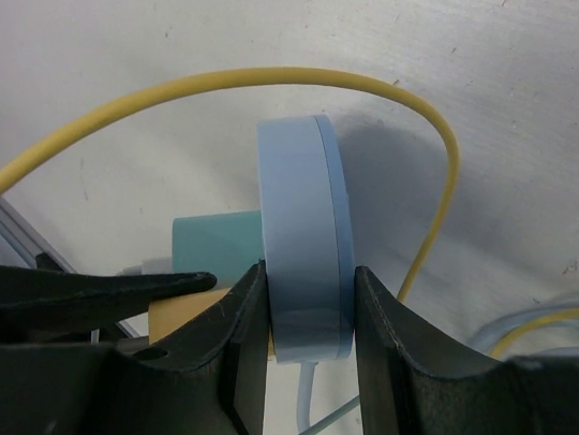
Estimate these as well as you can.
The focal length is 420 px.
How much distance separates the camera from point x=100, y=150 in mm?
371 millimetres
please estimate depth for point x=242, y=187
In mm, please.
262 millimetres
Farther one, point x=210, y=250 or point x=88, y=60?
Point x=88, y=60
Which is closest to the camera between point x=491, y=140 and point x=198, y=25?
Point x=491, y=140
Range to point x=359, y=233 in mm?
213 millimetres
